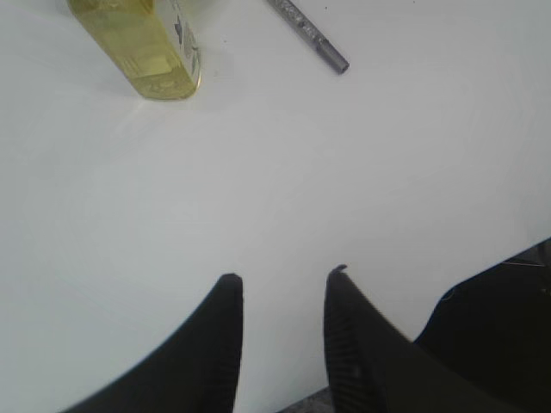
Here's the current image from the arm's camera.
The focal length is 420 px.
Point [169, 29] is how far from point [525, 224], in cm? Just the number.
32.1
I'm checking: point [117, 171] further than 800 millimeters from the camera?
no
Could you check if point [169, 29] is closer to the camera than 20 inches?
yes
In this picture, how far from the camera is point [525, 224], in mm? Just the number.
352
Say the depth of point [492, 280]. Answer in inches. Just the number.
13.6
